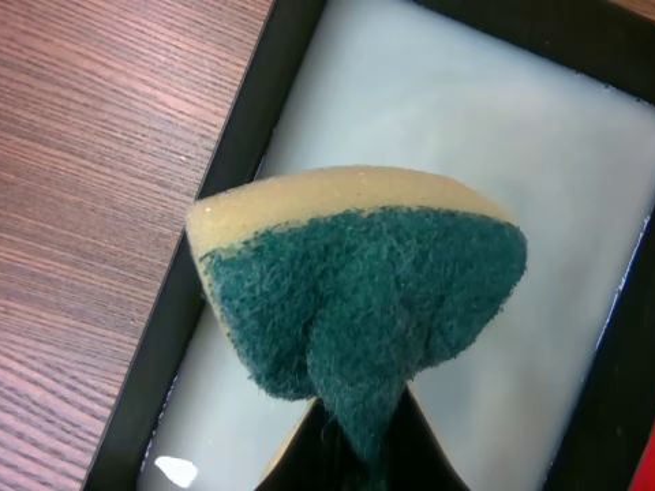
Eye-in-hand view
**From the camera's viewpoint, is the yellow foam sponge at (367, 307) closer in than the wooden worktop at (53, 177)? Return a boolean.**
true

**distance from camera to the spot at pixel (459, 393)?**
19.3cm

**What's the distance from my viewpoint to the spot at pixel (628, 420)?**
16.0cm

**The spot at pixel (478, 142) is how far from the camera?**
19.2cm

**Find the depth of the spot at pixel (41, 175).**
20.4cm

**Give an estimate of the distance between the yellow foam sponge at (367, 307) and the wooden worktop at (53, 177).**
18.6cm

